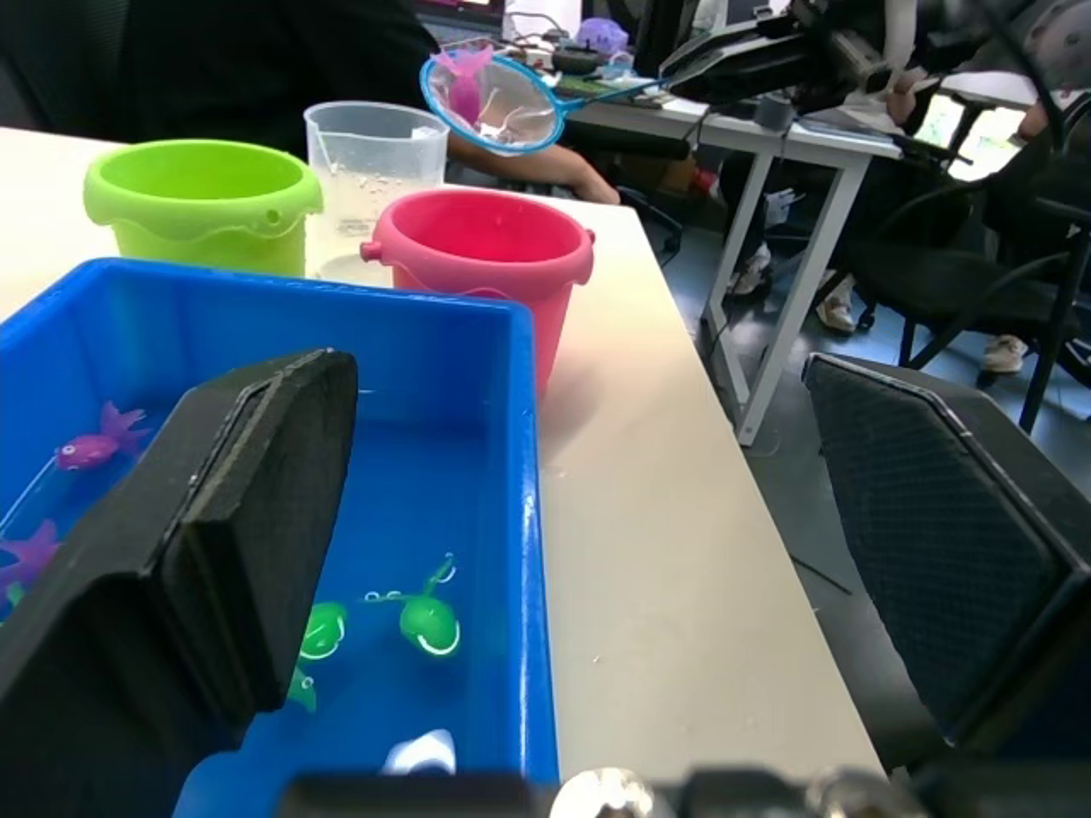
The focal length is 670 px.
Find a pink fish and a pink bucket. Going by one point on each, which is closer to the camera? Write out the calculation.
Pink fish: at (89, 450), depth ≈ 27.0 cm
Pink bucket: at (433, 230), depth ≈ 38.1 cm
Compare the depths: 27.0 < 38.1
Closer to the camera: pink fish
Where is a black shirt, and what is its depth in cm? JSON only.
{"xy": [213, 69], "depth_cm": 87.3}
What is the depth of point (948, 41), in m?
0.329
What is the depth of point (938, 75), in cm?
34.6
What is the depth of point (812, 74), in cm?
35.6
